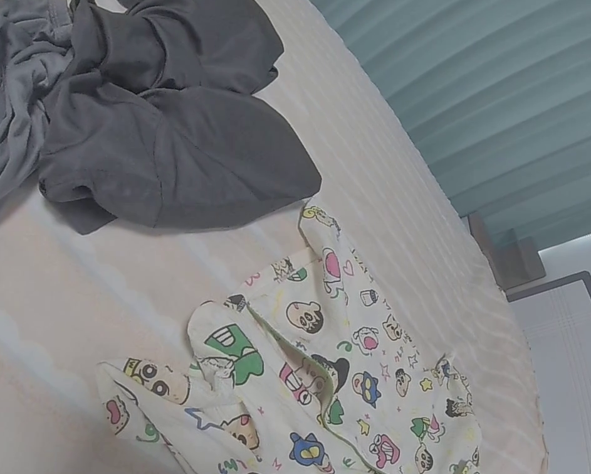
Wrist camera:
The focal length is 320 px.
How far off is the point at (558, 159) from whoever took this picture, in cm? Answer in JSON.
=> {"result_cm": 129.6}
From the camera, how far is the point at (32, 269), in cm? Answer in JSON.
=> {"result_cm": 18.4}
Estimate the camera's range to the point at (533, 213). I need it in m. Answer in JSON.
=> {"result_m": 1.492}
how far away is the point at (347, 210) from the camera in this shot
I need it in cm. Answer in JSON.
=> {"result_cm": 53.3}
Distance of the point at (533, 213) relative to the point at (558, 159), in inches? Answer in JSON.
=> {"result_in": 12.7}
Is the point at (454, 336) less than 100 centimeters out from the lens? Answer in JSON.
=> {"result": true}
